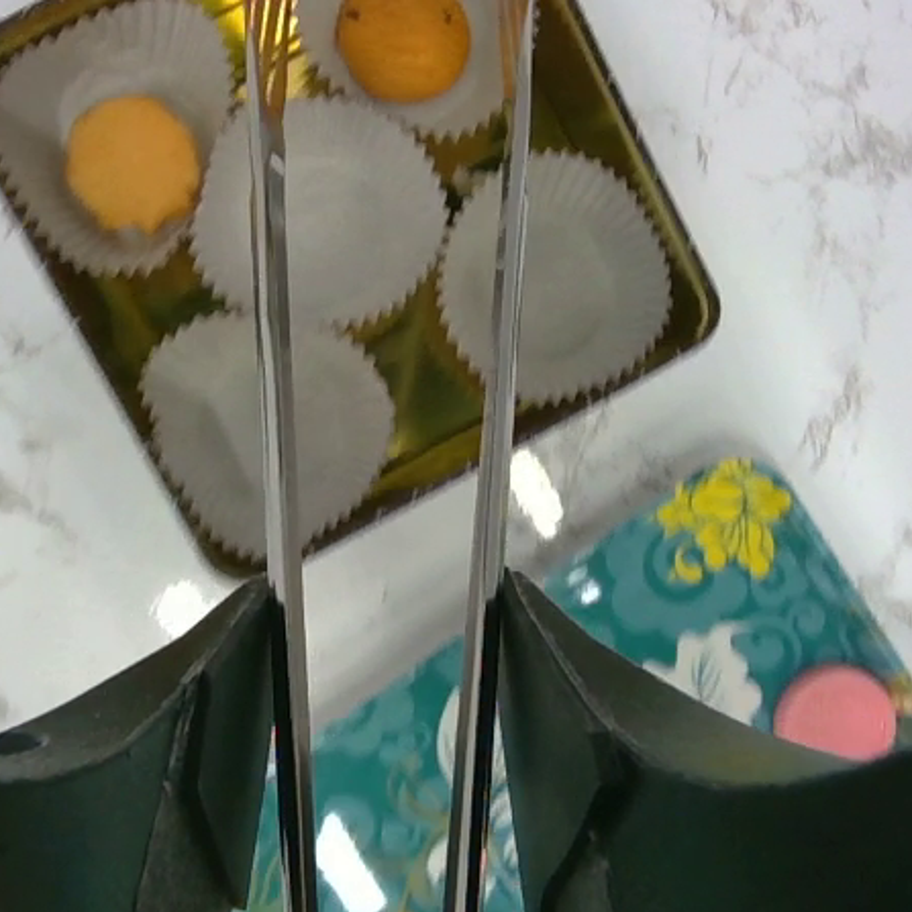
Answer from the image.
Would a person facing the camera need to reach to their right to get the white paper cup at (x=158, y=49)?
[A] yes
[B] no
A
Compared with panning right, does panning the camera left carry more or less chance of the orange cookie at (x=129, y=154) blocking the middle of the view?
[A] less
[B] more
B
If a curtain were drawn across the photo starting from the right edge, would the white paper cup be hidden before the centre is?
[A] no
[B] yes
A
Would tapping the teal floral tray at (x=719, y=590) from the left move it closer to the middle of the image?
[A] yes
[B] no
B
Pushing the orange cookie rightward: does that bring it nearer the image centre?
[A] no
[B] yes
B
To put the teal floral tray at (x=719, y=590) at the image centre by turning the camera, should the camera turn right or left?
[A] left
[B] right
B
